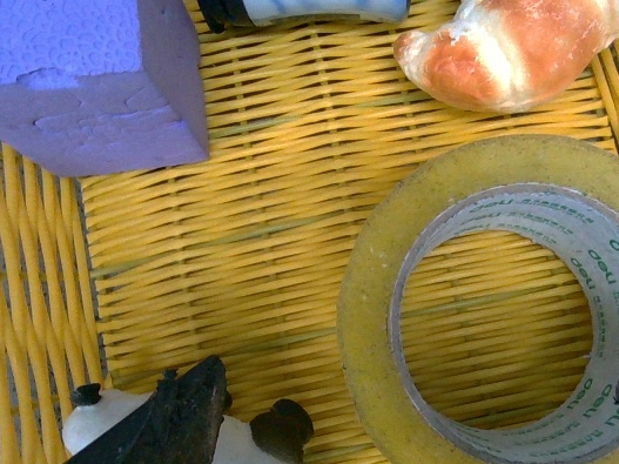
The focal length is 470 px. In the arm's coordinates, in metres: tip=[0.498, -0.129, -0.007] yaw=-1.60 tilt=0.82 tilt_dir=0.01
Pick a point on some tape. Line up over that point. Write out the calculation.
Tape: pixel (372, 352)
Spot straight below the gripper: (413, 386)
Error right in the picture ≈ -0.011 m
Error up in the picture ≈ 0.009 m
Picture right, in the arm's axes = (cos(yaw), sin(yaw)) = (cos(-1.60), sin(-1.60)) = (-0.029, -1.000)
Picture up, in the arm's axes = (-sin(yaw), cos(yaw)) = (1.000, -0.029)
Move = error right × picture right + error up × picture up = -0.011 × (-0.029, -1.000) + 0.009 × (1.000, -0.029) = (0.009, 0.011) m
Target = tip + move = (0.498, -0.129) + (0.009, 0.011) = (0.507, -0.118) m
Distance to move = √(0.009² + 0.011²) = 0.014 m
Lined up before the move (within 0.02 m)? 0.014 < 0.02, so yes
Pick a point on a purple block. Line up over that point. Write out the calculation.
Purple block: pixel (93, 81)
Spot straight below the gripper: (413, 386)
Error right in the picture ≈ -0.089 m
Error up in the picture ≈ 0.078 m
Picture right, in the arm's axes = (cos(yaw), sin(yaw)) = (cos(-1.60), sin(-1.60)) = (-0.029, -1.000)
Picture up, in the arm's axes = (-sin(yaw), cos(yaw)) = (1.000, -0.029)
Move = error right × picture right + error up × picture up = -0.089 × (-0.029, -1.000) + 0.078 × (1.000, -0.029) = (0.081, 0.087) m
Target = tip + move = (0.498, -0.129) + (0.081, 0.087) = (0.579, -0.042) m
Distance to move = √(0.081² + 0.087²) = 0.119 m
Lined up before the move (within 0.02 m)? 0.119 ≥ 0.02, so no
